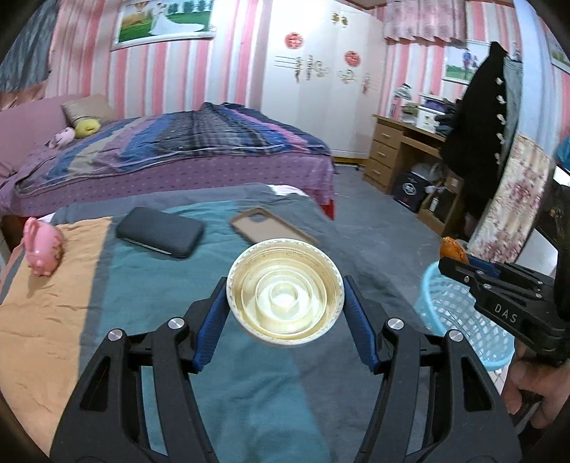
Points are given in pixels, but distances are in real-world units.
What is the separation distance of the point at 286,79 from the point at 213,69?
3.128ft

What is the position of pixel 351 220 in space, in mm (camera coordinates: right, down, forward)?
(462, -42, 1475)

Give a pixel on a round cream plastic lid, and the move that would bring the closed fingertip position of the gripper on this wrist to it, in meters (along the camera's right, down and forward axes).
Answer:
(285, 294), offset (0.001, 0.001, -0.019)

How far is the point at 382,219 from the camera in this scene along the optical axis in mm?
1553

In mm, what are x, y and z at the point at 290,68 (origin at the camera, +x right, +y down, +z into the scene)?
(62, -1625, 1847)

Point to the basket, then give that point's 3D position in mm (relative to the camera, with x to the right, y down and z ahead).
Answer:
(460,317), at (402, 208, 352)

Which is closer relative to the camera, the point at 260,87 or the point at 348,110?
the point at 260,87

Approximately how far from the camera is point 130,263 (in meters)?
0.265

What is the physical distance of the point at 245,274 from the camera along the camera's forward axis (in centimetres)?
11.2

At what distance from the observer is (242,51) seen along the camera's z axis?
2025 millimetres

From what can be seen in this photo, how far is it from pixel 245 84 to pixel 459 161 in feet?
8.008

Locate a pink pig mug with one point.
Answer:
(43,248)

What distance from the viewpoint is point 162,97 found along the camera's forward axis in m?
2.006

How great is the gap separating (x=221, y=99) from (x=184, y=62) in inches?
27.94

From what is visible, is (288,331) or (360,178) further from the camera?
(360,178)

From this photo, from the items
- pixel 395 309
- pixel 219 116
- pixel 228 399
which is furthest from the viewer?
pixel 219 116

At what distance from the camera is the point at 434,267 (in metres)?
0.326

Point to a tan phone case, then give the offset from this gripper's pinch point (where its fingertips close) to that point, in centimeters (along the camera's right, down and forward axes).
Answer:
[265, 228], offset (-3.1, -3.2, 23.9)

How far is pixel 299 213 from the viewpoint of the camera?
416 mm

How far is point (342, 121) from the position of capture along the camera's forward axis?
236.5 cm

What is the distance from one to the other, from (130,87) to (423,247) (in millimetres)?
3359

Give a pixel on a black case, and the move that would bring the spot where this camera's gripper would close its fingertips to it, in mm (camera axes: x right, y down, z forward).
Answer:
(160, 237), offset (-191, -18, 172)
